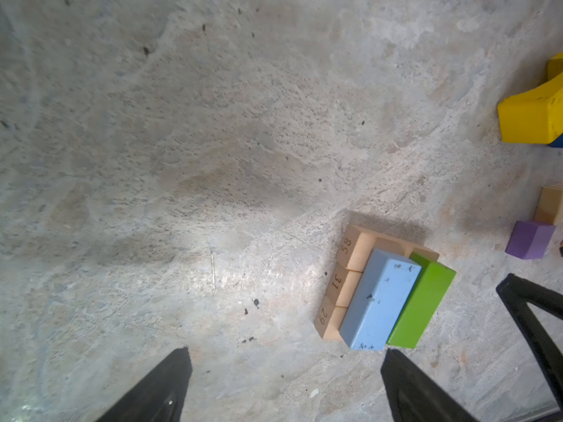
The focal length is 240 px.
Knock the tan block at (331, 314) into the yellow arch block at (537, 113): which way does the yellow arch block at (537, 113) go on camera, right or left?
Right
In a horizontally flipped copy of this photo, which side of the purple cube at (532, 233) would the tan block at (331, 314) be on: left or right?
Right
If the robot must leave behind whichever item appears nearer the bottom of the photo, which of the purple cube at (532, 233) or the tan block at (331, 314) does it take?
The purple cube
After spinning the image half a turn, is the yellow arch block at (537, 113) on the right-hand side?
No
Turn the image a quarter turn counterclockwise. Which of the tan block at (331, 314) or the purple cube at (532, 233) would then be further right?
The tan block
